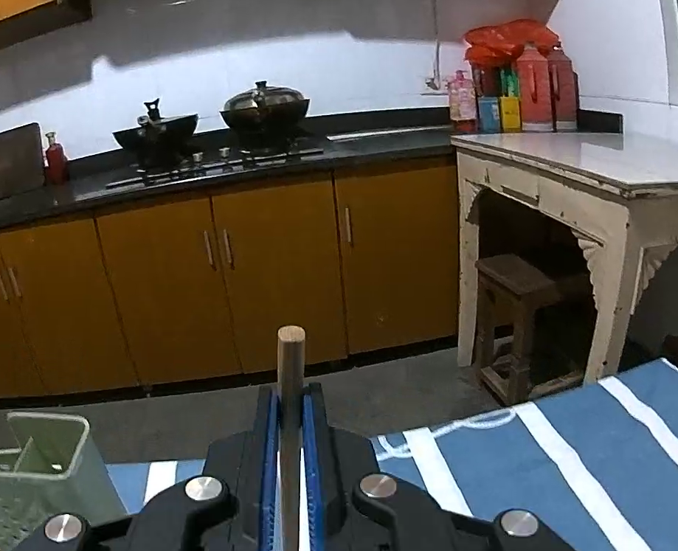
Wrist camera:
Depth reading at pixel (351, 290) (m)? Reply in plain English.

By my estimate, pixel (351, 290) is 1.55 m from the camera.

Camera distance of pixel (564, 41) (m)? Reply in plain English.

Relative to the camera, pixel (564, 41) sits at a depth of 1.70 m.

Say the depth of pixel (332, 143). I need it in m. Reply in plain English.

The camera depth at pixel (332, 143) is 1.66 m.

